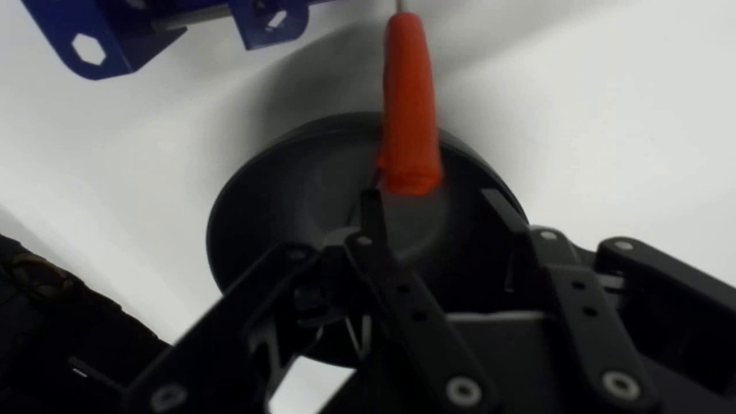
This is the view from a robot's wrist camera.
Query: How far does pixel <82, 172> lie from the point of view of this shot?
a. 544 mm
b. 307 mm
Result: b
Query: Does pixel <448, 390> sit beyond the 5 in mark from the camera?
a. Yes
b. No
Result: b
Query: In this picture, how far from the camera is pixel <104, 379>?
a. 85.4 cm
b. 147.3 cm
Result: b
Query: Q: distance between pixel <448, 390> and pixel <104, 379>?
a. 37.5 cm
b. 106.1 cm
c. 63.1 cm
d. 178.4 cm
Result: d
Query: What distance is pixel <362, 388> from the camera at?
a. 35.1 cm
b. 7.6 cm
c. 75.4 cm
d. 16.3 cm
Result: b
